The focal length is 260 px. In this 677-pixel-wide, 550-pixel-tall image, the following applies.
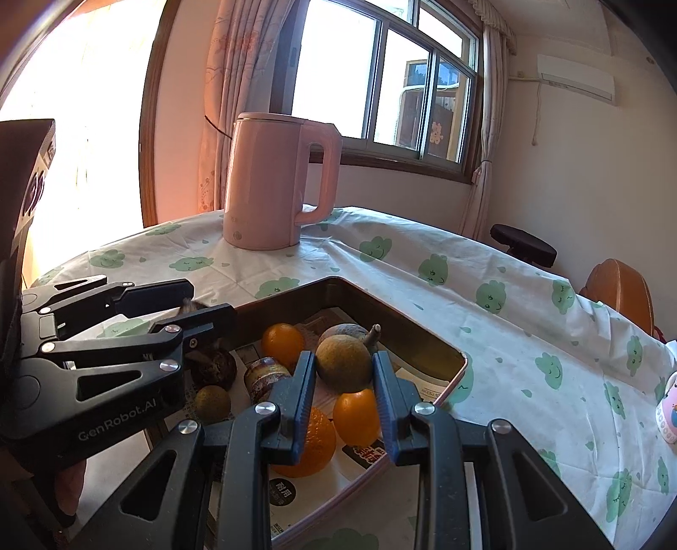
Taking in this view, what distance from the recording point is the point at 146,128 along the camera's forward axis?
0.62 metres

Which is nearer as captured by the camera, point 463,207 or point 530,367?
point 530,367

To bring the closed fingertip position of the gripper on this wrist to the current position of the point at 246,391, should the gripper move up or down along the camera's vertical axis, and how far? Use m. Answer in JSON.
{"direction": "down", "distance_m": 0.038}

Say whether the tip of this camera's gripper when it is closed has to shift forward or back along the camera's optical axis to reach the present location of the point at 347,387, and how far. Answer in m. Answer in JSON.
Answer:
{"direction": "back", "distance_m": 0.018}

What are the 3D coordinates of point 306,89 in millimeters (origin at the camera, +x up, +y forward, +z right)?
(980, 975, -172)

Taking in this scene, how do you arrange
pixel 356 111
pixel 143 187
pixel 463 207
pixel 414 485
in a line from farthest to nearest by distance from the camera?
pixel 463 207
pixel 356 111
pixel 143 187
pixel 414 485

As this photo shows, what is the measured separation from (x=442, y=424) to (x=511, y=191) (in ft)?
8.38

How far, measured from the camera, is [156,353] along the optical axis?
0.08 metres

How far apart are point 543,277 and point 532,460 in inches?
14.24

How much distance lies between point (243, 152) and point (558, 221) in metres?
2.44

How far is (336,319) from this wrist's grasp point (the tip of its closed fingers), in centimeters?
12.8

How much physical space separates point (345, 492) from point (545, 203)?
2.54 metres

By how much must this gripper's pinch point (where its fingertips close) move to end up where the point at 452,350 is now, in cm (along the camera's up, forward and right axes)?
(-0.7, 4.7, 8.1)

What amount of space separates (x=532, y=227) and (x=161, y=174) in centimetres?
265.1

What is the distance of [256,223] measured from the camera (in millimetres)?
375

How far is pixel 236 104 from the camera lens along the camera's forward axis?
27.70 inches

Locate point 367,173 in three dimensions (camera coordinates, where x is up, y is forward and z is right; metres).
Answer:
(0.650, 1.322, 0.140)

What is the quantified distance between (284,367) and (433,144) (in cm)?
204.5

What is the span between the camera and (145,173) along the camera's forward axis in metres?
0.71

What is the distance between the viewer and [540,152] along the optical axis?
1550 mm

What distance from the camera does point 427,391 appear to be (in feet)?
0.62

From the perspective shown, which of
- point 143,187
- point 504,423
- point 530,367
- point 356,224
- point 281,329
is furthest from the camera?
point 143,187

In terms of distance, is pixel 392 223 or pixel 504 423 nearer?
pixel 504 423

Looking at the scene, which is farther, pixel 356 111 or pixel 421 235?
pixel 356 111

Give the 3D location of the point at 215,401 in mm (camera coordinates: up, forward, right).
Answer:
(-70, 140, -80)

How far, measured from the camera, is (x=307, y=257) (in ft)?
1.26

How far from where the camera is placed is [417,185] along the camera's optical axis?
5.248ft
